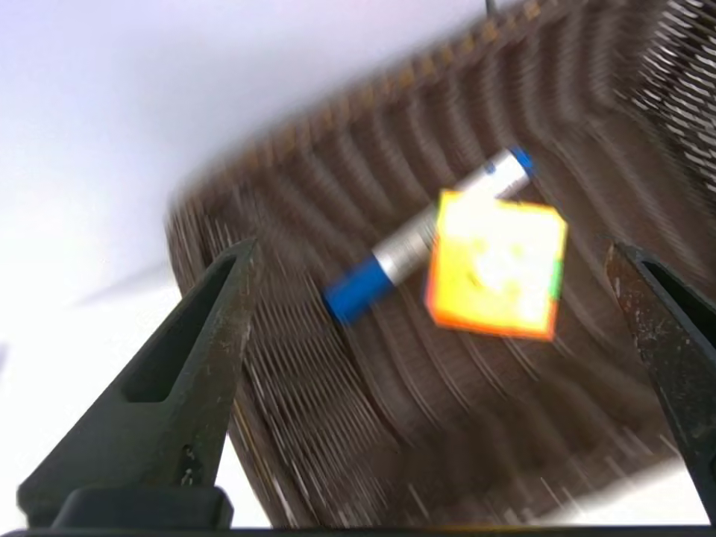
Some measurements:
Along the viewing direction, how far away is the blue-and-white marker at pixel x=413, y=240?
Approximately 0.287 meters.
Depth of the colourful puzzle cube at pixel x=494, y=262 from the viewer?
Its depth is about 0.218 meters.
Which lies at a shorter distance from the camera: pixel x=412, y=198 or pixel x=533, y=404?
Going with pixel x=533, y=404.
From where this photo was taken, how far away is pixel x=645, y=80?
Pixel x=645, y=80 sits about 0.267 meters away.
